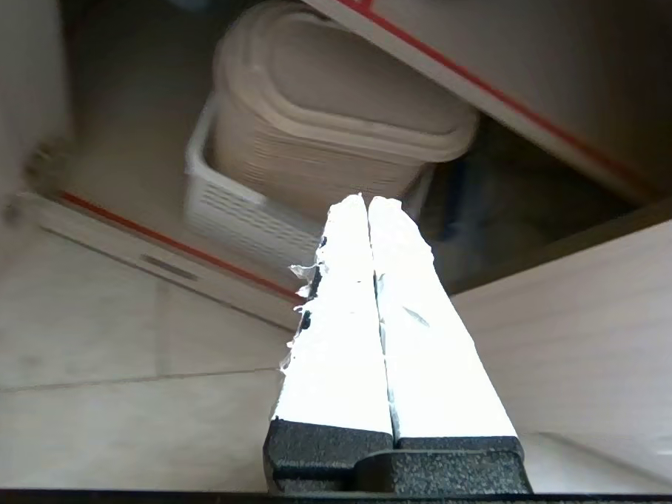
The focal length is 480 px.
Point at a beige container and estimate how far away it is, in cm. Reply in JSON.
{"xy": [337, 121], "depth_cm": 42.6}
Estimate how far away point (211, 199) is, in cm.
56.6
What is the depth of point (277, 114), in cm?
41.4
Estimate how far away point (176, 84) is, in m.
0.745
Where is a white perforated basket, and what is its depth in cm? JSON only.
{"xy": [232, 214], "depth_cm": 58.5}
